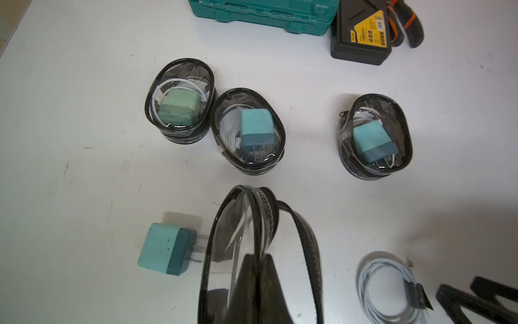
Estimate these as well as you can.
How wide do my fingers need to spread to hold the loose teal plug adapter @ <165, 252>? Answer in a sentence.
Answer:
The real-world width of the loose teal plug adapter @ <165, 252> is close to 4.9cm.
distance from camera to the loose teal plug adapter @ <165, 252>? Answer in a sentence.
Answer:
Looking through the camera, the loose teal plug adapter @ <165, 252> is about 17.9cm away.
